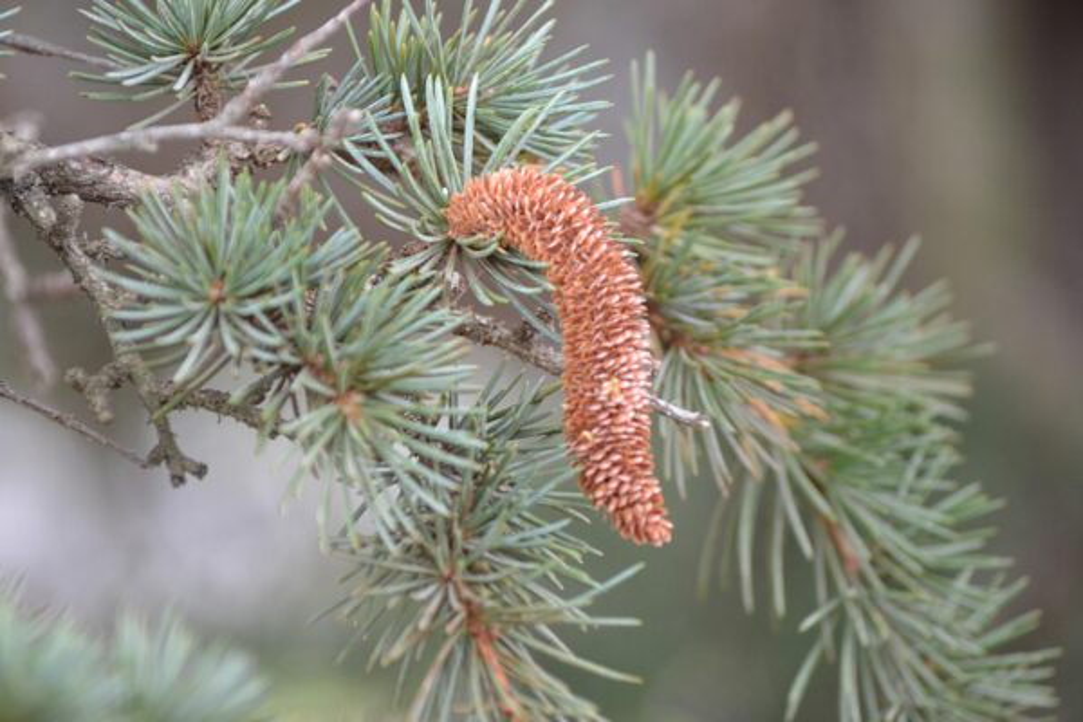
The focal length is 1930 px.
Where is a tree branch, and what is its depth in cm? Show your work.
Location: (549, 358)
Edges: (462, 320), (710, 426)
Apparent span = √((710 − 462)² + (426 − 320)²) = 270 px
True span ≈ 4.0 cm
Depth = focal length × true span ÷ apparent span = 1930 × 4.0 ÷ 270 = 28.6 cm
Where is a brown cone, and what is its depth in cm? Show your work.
Location: (585, 333)
Edges: (524, 166), (661, 542)
Apparent span = √((661 − 524)² + (542 − 166)²) = 400 px
True span ≈ 5.4 cm
Depth = focal length × true span ÷ apparent span = 1930 × 5.4 ÷ 400 = 26.1 cm
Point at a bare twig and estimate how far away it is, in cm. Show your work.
Location: (159, 138)
Edges: (15, 163), (318, 134)
Apparent span = √((318 − 15)² + (163 − 134)²) = 304 px
True span ≈ 3.8 cm
Depth = focal length × true span ÷ apparent span = 1930 × 3.8 ÷ 304 = 24.1 cm
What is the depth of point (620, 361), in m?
0.258
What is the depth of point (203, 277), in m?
0.247
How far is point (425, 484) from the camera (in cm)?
26.0
